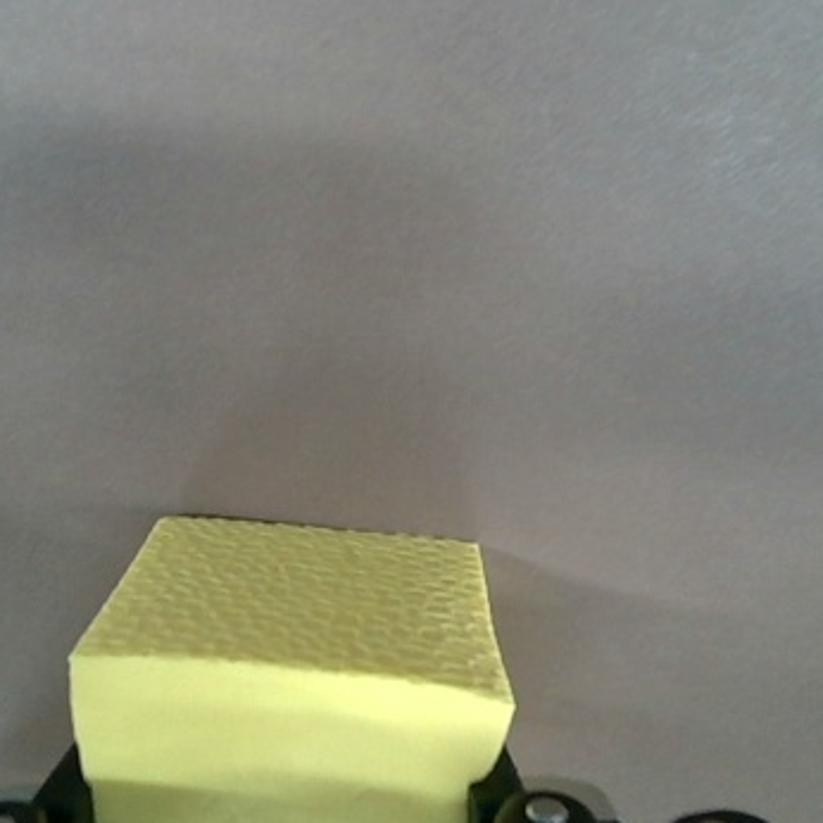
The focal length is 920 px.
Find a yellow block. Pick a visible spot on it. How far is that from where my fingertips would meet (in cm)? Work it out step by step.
Where the fingertips would meet: at (294, 729), depth ≈ 16.4 cm
Yellow block: at (293, 700), depth ≈ 11.4 cm
Forward = object depth - fingertip depth = 11.4 - 16.4 = -5.0 cm
Right of the fingertips ≈ 0.3 cm
Down from the fingertips ≈ -2.2 cm
Straight-line distance = √(forward² + right² + down²) = √((-5.0)² + 0.3² + (-2.2)²) = 5.5 cm
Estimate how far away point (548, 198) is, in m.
0.158
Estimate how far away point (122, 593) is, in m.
0.133
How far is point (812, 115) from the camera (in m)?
0.151
